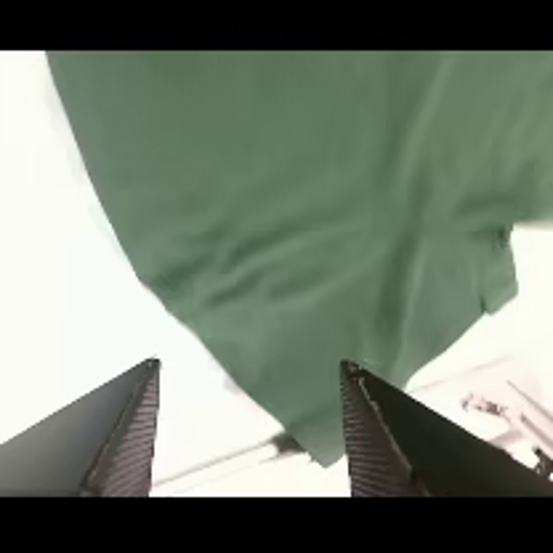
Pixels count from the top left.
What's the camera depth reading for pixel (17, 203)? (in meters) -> 0.204 m.
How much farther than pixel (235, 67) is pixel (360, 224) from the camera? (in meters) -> 0.084 m.
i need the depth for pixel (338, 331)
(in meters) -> 0.344 m.
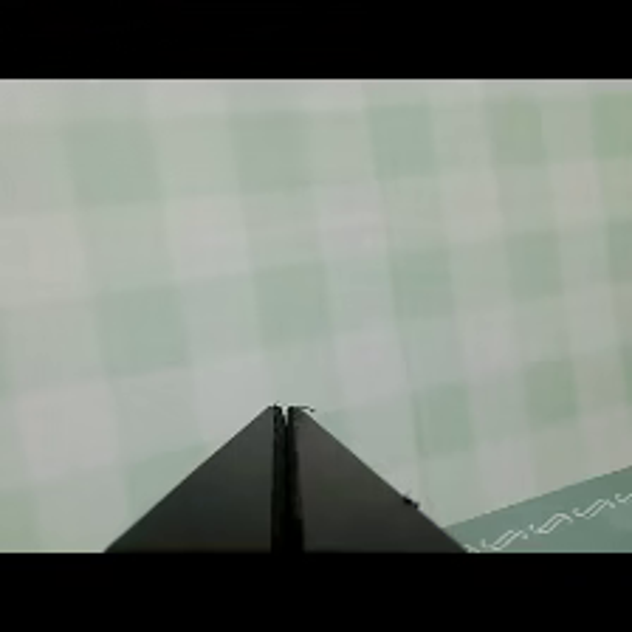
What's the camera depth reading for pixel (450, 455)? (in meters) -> 0.377 m.
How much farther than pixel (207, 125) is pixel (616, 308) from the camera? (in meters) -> 0.097 m.
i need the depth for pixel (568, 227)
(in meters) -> 0.408 m.
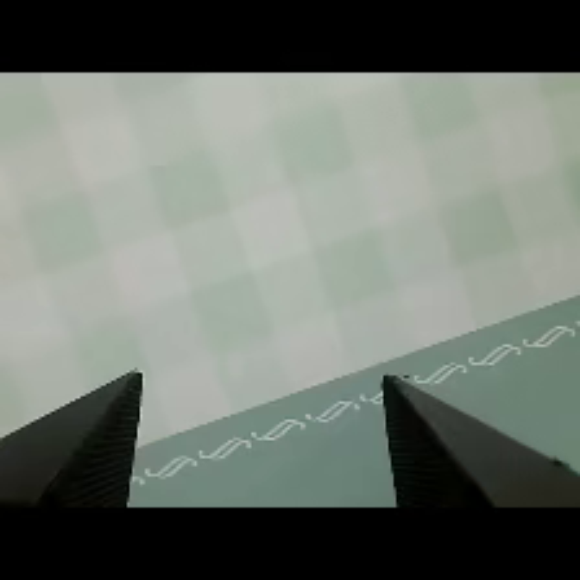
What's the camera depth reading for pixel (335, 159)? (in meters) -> 0.367 m.
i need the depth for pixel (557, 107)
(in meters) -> 0.367 m.
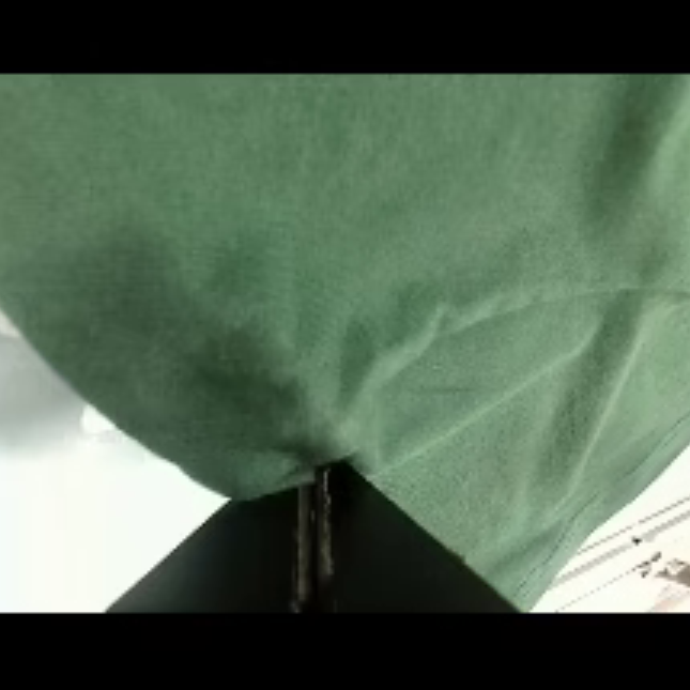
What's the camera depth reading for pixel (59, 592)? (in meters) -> 0.163 m.
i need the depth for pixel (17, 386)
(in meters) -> 0.124 m.
